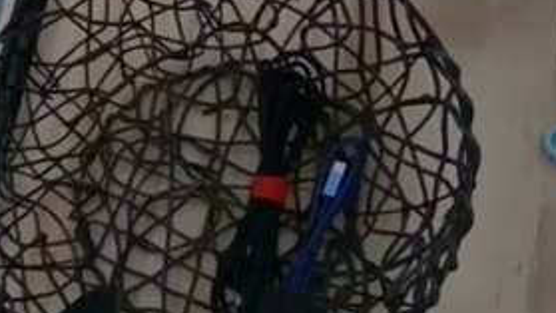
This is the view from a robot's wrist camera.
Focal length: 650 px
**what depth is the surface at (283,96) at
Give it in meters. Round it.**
It's 0.47 m away.

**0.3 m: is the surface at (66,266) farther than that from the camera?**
Yes

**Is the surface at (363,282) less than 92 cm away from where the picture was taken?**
Yes

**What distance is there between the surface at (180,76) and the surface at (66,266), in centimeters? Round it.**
I'd say 17 cm.

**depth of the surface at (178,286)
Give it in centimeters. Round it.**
That's 45 cm.

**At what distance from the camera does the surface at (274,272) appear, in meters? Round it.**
Around 0.44 m.

